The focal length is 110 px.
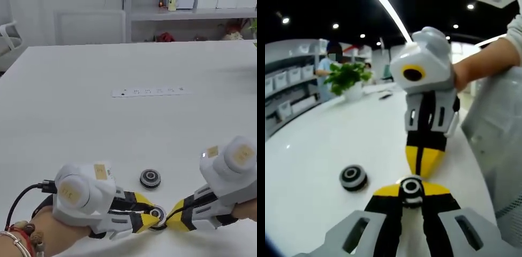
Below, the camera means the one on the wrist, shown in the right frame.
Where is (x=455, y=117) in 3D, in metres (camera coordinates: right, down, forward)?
(0.075, -0.015, 0.125)

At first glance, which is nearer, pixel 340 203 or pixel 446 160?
pixel 340 203

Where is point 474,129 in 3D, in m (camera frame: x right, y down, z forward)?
(0.187, 0.001, 0.217)

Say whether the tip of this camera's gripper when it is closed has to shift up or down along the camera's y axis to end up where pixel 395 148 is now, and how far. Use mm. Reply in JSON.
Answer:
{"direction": "up", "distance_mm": 23}

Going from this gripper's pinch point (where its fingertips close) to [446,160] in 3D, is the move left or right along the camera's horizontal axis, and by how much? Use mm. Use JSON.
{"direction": "right", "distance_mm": 66}

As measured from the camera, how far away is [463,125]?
258 mm

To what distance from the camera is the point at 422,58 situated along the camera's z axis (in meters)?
0.102

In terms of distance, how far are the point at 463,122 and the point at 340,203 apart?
32.2cm

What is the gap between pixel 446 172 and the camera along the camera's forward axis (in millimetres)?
147

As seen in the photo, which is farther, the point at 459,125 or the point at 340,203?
the point at 459,125

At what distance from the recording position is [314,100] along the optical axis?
2085mm

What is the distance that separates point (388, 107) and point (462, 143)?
1.100 feet

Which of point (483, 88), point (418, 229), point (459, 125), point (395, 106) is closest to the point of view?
point (418, 229)

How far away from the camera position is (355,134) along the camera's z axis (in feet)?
0.975

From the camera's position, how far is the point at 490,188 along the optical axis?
111 mm

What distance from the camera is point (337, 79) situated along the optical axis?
648 mm

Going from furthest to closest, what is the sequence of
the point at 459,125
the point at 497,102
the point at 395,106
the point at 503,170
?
the point at 395,106 > the point at 459,125 > the point at 497,102 > the point at 503,170

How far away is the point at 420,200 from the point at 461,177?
74 millimetres

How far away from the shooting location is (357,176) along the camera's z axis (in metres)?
0.144

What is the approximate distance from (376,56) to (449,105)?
5513mm

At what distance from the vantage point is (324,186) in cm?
14.9

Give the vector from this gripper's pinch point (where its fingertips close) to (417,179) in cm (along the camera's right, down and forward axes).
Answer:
(0.9, 0.1, 1.7)

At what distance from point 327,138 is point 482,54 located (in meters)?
0.467

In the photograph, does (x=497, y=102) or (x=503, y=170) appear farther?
(x=497, y=102)

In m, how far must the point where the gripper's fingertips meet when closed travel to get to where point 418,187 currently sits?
0.011

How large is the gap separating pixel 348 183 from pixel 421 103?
0.503ft

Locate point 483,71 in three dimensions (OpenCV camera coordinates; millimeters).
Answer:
(194, -133, 172)
